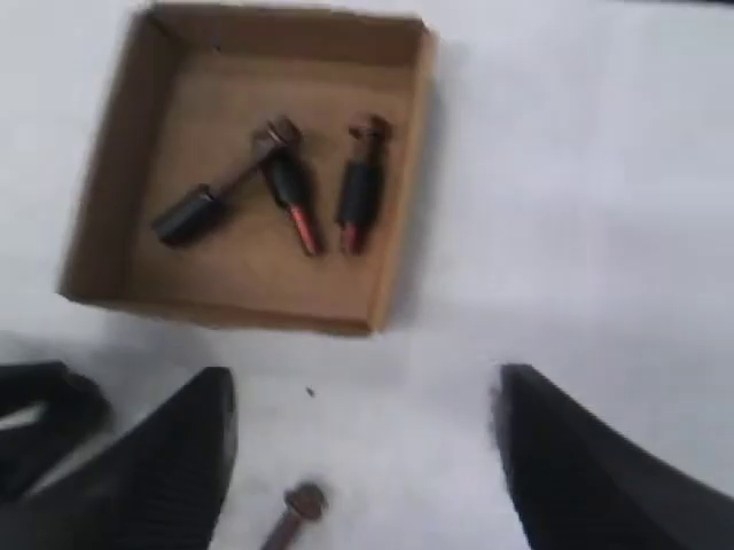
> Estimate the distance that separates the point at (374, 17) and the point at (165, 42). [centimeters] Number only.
11.8
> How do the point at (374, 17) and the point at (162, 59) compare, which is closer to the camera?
point at (374, 17)
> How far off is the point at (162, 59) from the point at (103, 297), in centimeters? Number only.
13.3
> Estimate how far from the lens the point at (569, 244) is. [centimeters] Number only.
28.1
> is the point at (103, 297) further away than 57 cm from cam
No
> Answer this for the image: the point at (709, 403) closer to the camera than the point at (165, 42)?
Yes
